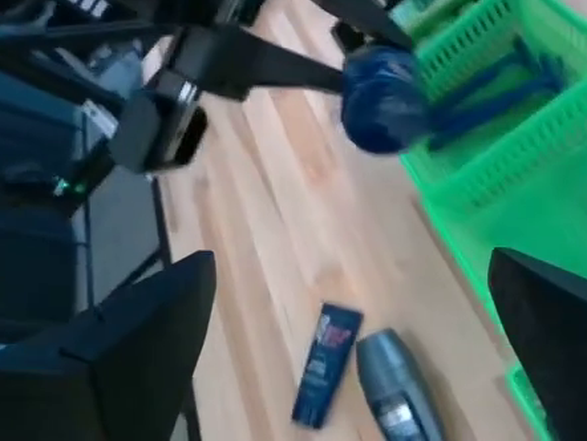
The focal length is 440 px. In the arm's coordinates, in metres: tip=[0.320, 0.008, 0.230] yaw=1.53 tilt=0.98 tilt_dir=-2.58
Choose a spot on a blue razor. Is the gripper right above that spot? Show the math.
Blue razor: at (506, 101)
Spot straight below the gripper: (577, 340)
Gap right in the image ≈ -0.011 m
Gap up in the image ≈ 0.177 m
Image right, in the arm's axes = (cos(yaw), sin(yaw)) = (cos(1.53), sin(1.53)) = (0.041, 0.999)
Image up, in the arm's axes = (-sin(yaw), cos(yaw)) = (-0.999, 0.041)
Move = gap right × image right + gap up × image up = -0.011 × (0.041, 0.999) + 0.177 × (-0.999, 0.041) = (-0.177, -0.004) m
Target = tip + move = (0.320, 0.008) + (-0.177, -0.004) = (0.143, 0.004) m
Length of the move = √((-0.177)² + (-0.004)²) = 0.177 m
Lined up (within 0.02 m)? 0.177 ≥ 0.02, so no
